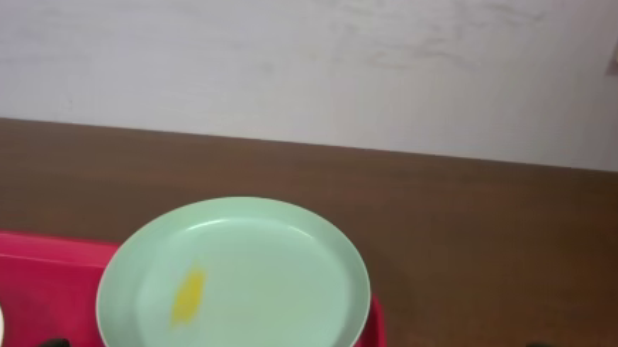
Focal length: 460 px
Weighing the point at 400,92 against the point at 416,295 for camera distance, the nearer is the point at 416,295.
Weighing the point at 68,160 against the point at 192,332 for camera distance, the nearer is the point at 192,332.
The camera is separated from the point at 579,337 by 34.3 cm.
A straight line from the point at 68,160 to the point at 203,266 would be 28.1 cm long.
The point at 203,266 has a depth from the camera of 35.5 cm.
